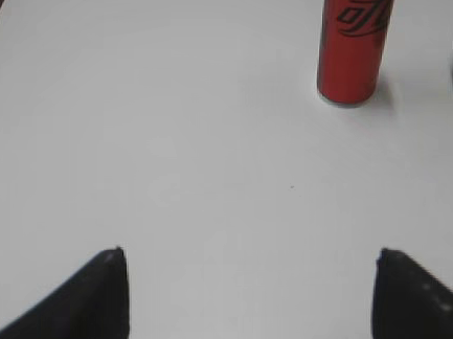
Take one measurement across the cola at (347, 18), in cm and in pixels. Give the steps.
True size ≈ 5.4 cm
Edge pixels: (322, 16), (389, 23)
Apparent size = √((389 - 322)² + (23 - 16)²) = 67 px
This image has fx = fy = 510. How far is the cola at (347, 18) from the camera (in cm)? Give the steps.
Depth = focal length × true size / apparent size = 510 × 5.4 / 67 = 41.1 cm
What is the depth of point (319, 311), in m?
0.351
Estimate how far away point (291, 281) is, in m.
0.365
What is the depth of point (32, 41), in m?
0.559
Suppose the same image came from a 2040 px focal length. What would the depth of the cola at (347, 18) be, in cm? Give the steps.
Depth = focal length × true size / apparent size = 2040 × 5.4 / 67 = 164.4 cm
